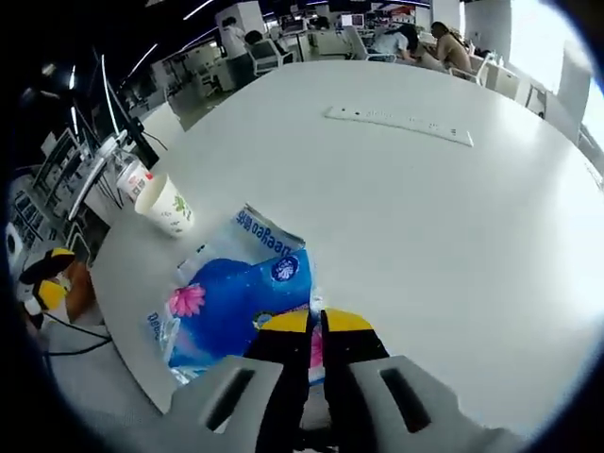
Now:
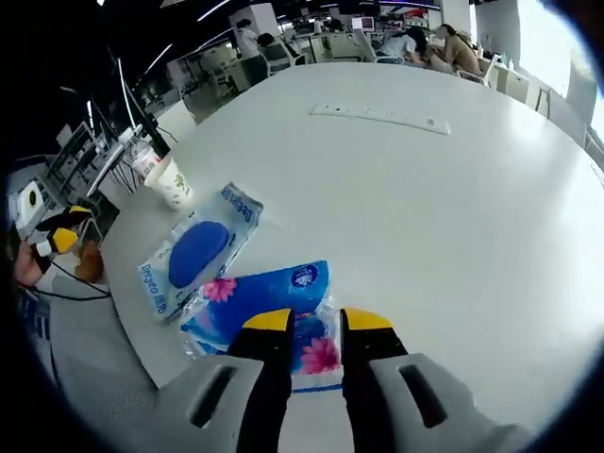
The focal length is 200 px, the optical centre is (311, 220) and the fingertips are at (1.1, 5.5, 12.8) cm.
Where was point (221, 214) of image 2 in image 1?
[242, 249]
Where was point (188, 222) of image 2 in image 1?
[198, 258]
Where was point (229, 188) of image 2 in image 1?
[247, 213]
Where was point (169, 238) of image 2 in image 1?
[174, 279]
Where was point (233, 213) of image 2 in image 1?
[262, 251]
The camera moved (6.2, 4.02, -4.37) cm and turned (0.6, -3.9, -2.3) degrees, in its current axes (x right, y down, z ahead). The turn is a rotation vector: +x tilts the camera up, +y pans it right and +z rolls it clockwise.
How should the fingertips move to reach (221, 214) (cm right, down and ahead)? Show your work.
Match in image 1: (242, 249)
Lens distortion: too large to triangulate
Depth by eye ≈ 25.5 cm
Right of the camera ≈ -12.3 cm
Down from the camera ≈ -0.8 cm
From the fingertips = (right, down, depth) - fingertips = (-12.3, -0.8, 25.5) - (1.1, 5.5, 12.8) = (-13.4, -6.3, 12.7) cm
Would the fingertips close on that exact spot? no
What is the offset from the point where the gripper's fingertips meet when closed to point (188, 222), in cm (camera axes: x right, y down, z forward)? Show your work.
Match in image 1: (198, 258)
Lens distortion: too large to triangulate
Depth by eye ≈ 26.2 cm
Right of the camera ≈ -18.6 cm
Down from the camera ≈ 0.3 cm
From the fingertips = (right, down, depth) - fingertips = (-18.6, 0.3, 26.2) - (1.1, 5.5, 12.8) = (-19.7, -5.2, 13.4) cm
Would the fingertips close on that exact spot? no
